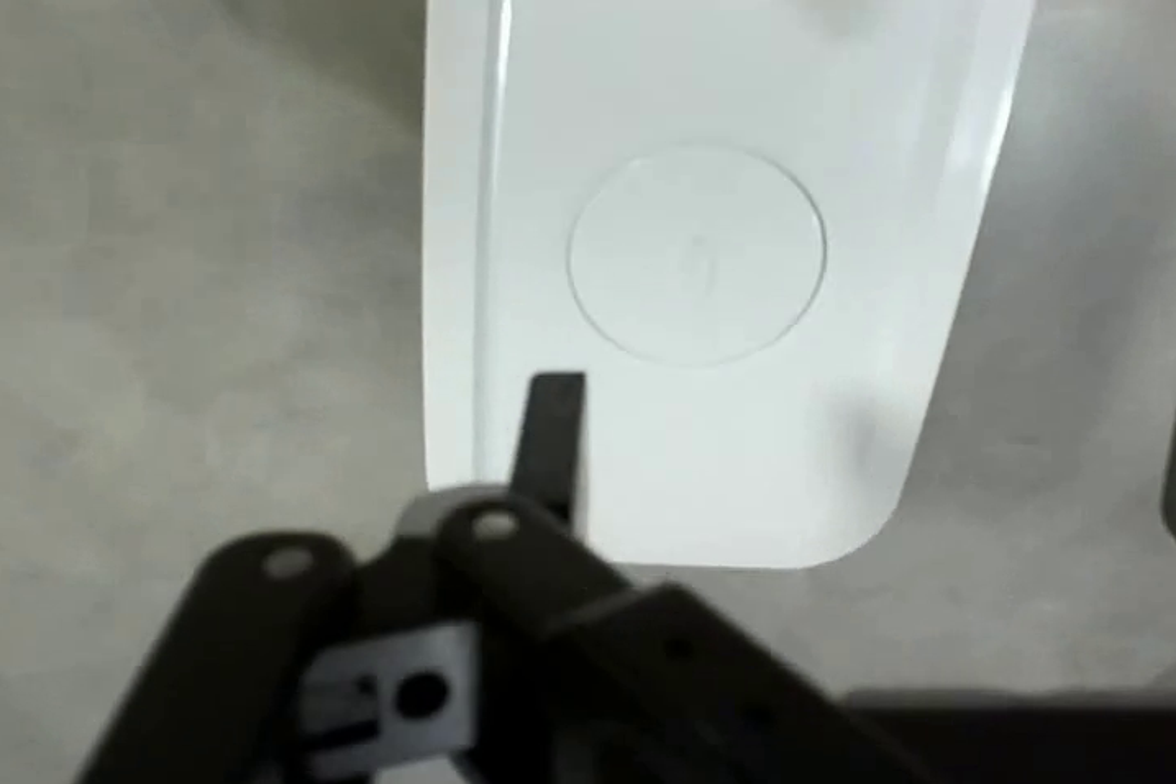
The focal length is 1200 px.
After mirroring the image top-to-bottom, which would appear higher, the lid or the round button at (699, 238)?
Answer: The round button.
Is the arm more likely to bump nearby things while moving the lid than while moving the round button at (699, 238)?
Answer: Yes.
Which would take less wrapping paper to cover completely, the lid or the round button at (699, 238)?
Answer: The round button.
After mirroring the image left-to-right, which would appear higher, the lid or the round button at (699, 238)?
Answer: The lid.
